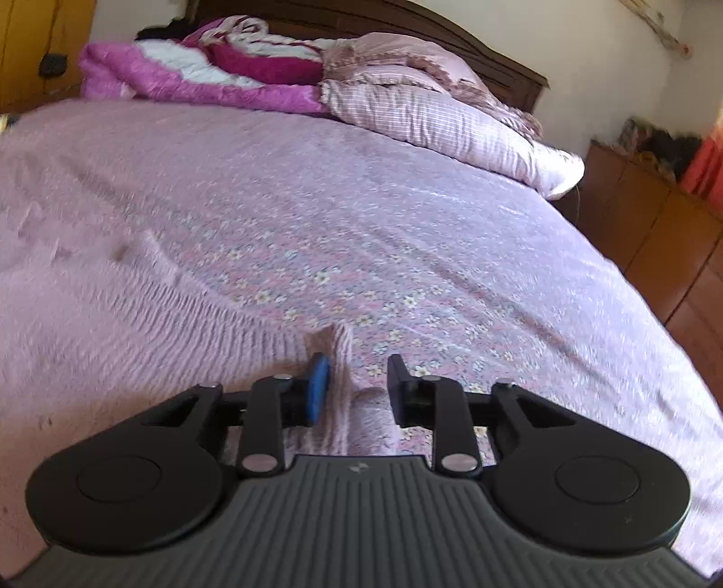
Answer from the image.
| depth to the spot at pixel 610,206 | 1.40 m |
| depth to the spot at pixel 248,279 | 0.22 m |
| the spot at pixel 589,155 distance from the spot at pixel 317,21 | 1.76 m |
